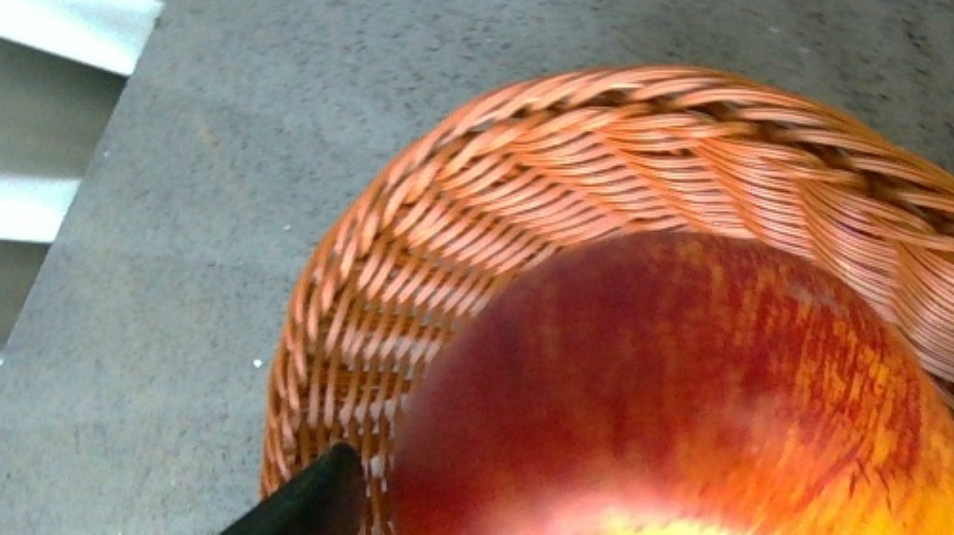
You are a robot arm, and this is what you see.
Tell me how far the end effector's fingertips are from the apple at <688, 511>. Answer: The gap from the gripper tips to the apple at <688, 511> is around 2.4 centimeters.
